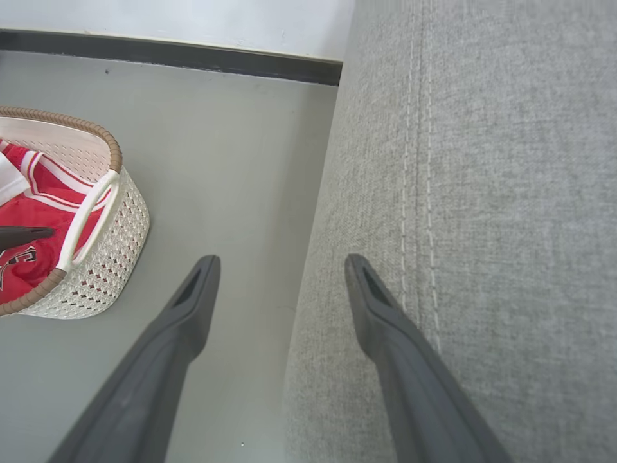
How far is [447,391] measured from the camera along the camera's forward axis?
0.062 metres

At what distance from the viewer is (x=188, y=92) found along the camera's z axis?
59.4 centimetres

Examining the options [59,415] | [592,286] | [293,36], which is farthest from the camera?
[293,36]

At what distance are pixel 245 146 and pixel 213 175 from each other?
0.075 m

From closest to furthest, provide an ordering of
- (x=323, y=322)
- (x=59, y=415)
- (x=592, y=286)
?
1. (x=592, y=286)
2. (x=323, y=322)
3. (x=59, y=415)

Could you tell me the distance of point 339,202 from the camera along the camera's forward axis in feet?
0.520

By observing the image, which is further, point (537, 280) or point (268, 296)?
point (268, 296)

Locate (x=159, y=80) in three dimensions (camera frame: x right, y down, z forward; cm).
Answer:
(-28.3, -28.7, 60.7)

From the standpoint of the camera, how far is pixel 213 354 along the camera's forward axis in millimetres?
393

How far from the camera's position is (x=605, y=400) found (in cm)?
7.4

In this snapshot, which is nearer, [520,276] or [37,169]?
[520,276]

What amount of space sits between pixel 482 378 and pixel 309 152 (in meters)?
0.483

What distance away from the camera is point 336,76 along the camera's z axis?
576 millimetres

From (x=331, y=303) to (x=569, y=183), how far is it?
90mm

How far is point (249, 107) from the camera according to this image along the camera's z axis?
57.7 centimetres

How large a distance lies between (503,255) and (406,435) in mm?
62

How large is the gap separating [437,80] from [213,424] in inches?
15.94

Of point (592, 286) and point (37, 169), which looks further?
point (37, 169)

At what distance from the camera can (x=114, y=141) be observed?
351 mm

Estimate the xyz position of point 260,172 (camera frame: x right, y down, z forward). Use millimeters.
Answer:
(-78, -94, 515)

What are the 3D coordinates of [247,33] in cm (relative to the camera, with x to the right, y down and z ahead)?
(-10.2, -33.0, 54.5)

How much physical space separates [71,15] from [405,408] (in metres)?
0.812

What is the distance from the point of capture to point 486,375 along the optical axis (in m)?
0.084
